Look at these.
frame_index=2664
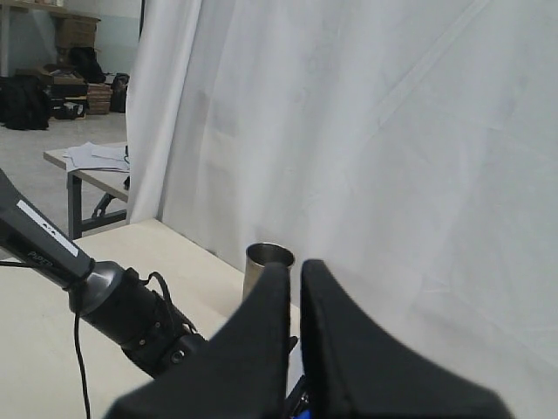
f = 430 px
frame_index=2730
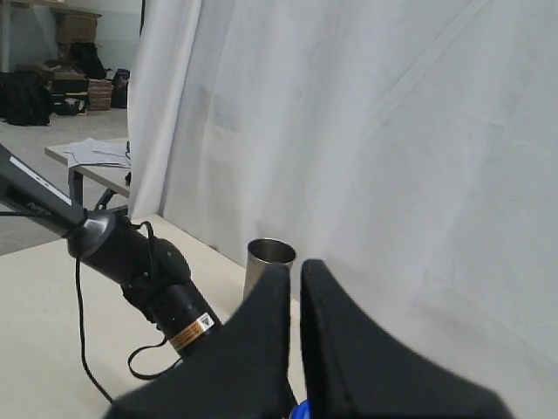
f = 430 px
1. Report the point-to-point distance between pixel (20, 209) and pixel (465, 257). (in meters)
0.610 metres
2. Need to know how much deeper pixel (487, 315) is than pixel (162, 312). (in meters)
0.208 metres
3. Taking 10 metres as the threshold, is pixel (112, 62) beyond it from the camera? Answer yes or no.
no
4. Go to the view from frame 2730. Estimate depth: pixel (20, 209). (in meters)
0.410 metres
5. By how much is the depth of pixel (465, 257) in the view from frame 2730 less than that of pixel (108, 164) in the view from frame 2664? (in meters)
0.745 metres
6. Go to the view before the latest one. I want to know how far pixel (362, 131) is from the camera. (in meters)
0.744 metres
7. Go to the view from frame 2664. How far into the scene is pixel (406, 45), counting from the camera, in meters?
0.677 metres
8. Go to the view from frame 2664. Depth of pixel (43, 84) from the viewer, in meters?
4.444 metres
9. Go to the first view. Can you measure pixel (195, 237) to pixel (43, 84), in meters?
4.218 metres
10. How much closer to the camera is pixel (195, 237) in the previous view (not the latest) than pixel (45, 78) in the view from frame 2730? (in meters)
3.388 metres
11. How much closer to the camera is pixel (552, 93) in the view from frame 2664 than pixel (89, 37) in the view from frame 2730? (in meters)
4.489 metres
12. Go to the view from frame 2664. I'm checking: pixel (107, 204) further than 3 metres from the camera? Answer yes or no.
no
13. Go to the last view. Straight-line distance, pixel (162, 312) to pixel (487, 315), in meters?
0.503 metres
